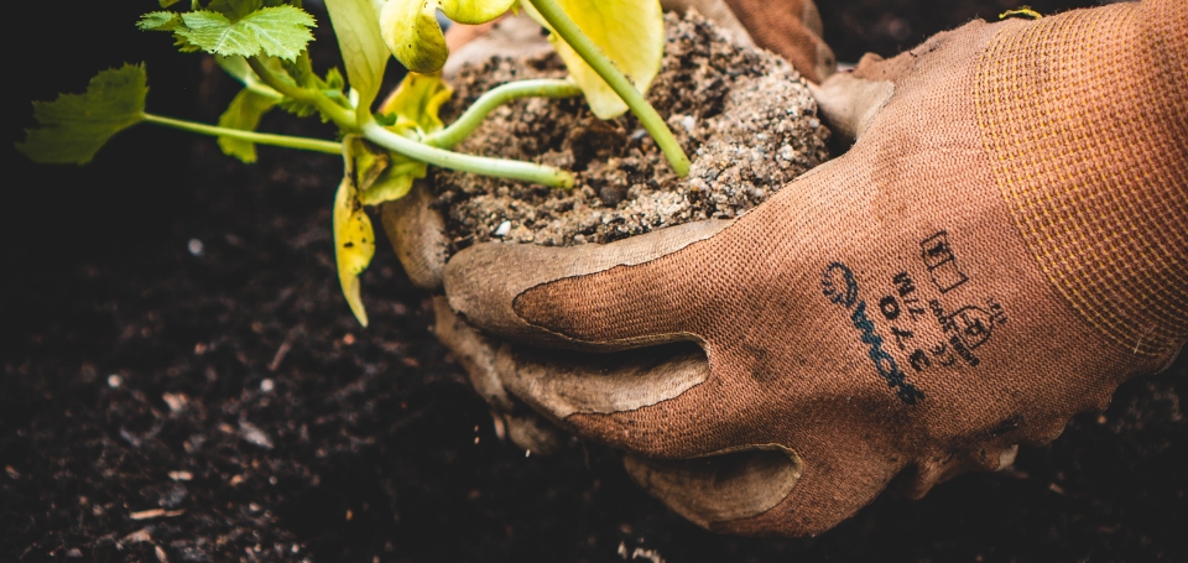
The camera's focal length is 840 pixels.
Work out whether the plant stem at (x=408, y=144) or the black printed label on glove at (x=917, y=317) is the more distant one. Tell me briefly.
That's the plant stem.

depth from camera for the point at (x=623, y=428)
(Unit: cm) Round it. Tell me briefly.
It's about 24cm away.

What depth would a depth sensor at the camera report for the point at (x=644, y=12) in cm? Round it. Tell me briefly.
It's roughly 25cm from the lens.

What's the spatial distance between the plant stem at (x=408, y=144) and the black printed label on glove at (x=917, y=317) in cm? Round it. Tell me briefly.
Somewhere around 16cm.

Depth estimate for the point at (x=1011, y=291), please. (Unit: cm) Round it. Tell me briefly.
21cm from the camera.

